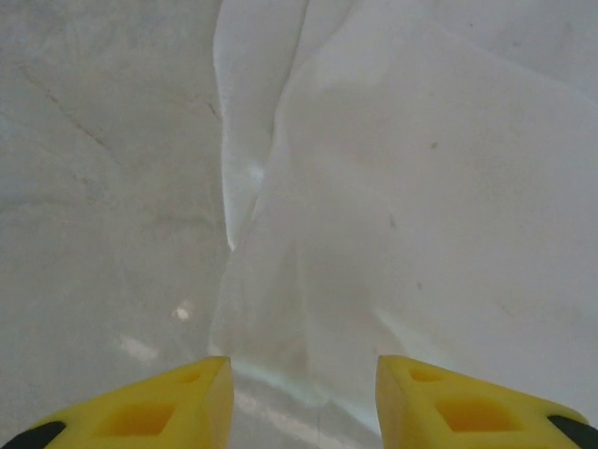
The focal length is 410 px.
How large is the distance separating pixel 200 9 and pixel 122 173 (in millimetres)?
61

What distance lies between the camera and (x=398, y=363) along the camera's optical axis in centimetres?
8.4

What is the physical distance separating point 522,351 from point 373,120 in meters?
0.10

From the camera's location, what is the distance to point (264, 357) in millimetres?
151

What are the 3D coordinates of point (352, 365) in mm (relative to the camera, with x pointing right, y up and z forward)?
(20, -52, 151)

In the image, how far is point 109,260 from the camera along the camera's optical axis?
14.6 centimetres

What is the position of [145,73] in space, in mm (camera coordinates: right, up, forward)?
(-52, 51, 137)

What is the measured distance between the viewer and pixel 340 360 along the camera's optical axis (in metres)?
0.15

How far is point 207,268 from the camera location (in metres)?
0.15

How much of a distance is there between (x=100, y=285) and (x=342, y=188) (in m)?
0.09

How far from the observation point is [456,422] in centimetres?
7.2

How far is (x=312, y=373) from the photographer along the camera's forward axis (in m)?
0.15

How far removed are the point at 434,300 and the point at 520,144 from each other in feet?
0.20

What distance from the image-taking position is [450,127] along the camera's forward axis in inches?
5.51

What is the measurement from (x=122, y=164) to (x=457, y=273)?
0.410 ft

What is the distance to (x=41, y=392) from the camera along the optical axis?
0.15m

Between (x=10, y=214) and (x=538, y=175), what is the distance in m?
0.19

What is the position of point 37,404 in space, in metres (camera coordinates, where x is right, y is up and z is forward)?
(-0.099, -0.068, 0.153)
